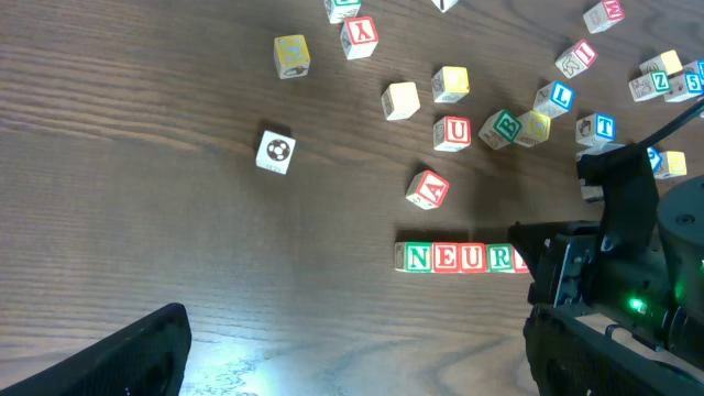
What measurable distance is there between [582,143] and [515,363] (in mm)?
293

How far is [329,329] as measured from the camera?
35.6 centimetres

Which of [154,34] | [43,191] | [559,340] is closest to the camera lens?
[559,340]

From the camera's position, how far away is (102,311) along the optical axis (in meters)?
0.311

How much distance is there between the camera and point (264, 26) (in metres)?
0.385

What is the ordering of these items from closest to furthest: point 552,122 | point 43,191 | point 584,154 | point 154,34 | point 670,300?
point 670,300 < point 584,154 < point 43,191 < point 154,34 < point 552,122

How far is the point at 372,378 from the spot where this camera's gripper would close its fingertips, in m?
0.303

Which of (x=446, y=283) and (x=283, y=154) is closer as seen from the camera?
(x=283, y=154)

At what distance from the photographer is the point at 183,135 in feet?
1.143

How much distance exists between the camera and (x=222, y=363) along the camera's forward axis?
328 mm

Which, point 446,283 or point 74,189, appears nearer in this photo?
point 74,189

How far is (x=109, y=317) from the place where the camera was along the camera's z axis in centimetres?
31.2

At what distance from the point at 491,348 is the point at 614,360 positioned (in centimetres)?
37.1

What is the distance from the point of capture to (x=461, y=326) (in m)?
0.391

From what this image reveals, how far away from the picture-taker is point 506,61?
1.502ft

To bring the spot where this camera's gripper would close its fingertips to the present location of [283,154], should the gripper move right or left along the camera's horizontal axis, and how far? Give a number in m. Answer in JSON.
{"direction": "left", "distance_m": 0.067}

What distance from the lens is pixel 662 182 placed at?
19.42 inches

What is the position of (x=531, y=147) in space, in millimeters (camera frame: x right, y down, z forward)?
(223, -64, 448)

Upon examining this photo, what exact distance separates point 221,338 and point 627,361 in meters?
0.333

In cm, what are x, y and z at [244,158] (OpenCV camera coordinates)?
(-11.1, -4.0, 36.0)

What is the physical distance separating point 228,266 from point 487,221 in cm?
28.9

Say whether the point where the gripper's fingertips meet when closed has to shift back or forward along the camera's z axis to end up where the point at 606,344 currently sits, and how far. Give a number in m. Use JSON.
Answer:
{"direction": "back", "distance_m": 0.024}

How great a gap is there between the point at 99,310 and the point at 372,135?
1.012 ft

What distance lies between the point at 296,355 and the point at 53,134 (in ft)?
0.996

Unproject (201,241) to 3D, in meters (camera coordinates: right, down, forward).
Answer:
(-0.145, 0.040, 0.339)

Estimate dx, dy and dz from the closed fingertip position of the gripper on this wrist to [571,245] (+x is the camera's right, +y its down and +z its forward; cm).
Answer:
(15.4, -0.1, 15.5)

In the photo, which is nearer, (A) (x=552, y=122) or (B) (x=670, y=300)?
(B) (x=670, y=300)
